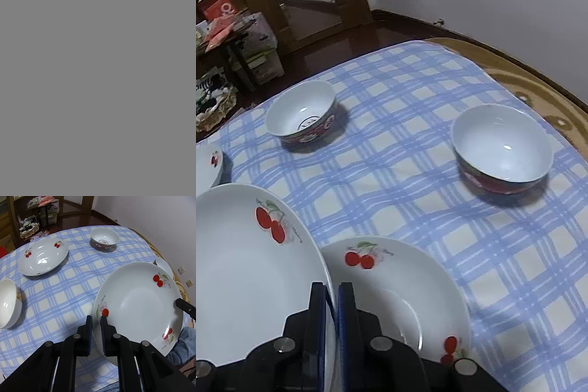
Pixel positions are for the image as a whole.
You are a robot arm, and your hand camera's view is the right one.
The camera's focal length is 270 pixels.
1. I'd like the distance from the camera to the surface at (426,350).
The surface at (426,350) sits about 7.9in away.
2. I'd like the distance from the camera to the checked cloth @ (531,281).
The checked cloth @ (531,281) sits about 8.6in away.
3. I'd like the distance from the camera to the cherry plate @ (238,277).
The cherry plate @ (238,277) sits about 6.2in away.
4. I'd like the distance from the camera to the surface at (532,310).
The surface at (532,310) sits about 8.0in away.
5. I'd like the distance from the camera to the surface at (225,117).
The surface at (225,117) sits about 44.9in away.
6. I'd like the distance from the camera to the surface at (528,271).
The surface at (528,271) sits about 8.8in away.
